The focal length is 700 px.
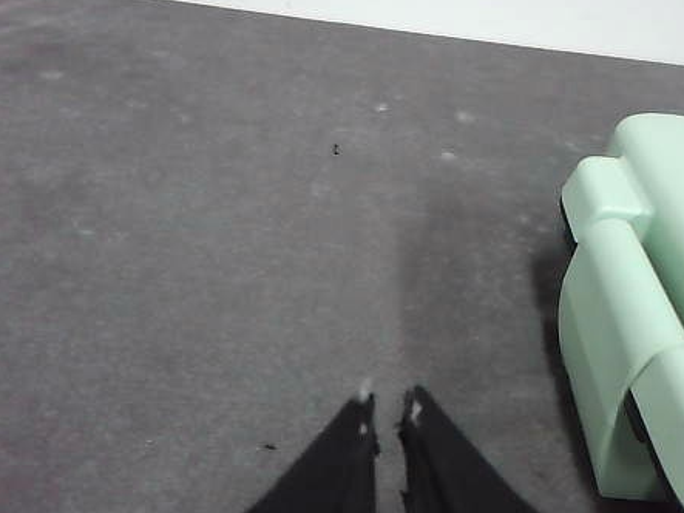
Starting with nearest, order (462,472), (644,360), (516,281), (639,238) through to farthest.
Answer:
(462,472), (644,360), (639,238), (516,281)

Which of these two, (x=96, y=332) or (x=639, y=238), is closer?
(x=639, y=238)

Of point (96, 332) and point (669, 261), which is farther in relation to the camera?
point (96, 332)

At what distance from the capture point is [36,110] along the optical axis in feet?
1.545

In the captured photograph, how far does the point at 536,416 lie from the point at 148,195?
24.0cm

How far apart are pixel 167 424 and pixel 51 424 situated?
0.040 meters

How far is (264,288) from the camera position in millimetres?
337

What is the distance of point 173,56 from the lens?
574 millimetres

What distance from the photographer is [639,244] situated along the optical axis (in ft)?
0.849

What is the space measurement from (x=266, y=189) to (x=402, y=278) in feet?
0.358

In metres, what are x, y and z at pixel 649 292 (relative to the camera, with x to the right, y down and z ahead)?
(0.103, 0.012, 0.230)

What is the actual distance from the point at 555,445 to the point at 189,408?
0.465 feet

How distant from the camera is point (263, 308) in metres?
0.325

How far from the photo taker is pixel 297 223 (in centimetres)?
38.7

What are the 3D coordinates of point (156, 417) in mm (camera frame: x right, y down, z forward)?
(-69, 60, 270)

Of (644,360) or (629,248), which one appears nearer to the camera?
(644,360)

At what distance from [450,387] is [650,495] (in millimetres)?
86

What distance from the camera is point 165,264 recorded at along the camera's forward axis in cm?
34.6

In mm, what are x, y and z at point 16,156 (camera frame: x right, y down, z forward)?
(-187, -58, 419)

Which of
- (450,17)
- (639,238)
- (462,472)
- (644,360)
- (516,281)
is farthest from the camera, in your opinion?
(450,17)

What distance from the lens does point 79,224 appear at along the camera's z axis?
36.9 centimetres

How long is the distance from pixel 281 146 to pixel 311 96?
0.088 m

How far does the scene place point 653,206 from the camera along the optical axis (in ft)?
0.879
